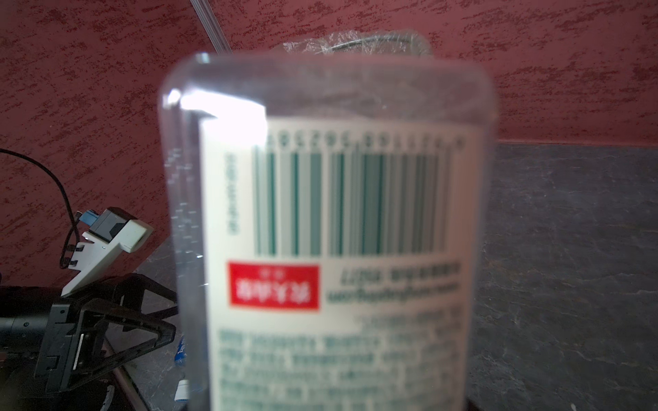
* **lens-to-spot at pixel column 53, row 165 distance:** 509 millimetres.
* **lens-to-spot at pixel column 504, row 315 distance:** 307 millimetres.
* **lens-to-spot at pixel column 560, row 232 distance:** 354 millimetres.
